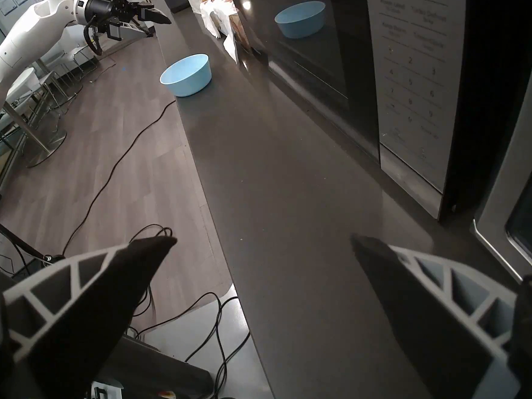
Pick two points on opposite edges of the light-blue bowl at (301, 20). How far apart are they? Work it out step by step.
Physical size ≈ 3.7 cm
Edges: (297, 4), (307, 36)
Apparent size = √((307 - 297)² + (36 - 4)²) = 34 px
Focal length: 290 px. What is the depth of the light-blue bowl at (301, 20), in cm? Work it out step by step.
Distance from the camera = focal length × physical size / apparent size = 290 × 3.7 / 34 = 31.6 cm
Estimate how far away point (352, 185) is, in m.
0.338
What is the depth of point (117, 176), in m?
2.094
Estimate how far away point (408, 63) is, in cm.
19.6
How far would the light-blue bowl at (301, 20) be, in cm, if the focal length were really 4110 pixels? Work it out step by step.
Distance from the camera = focal length × physical size / apparent size = 4110 × 3.7 / 34 = 447.3 cm
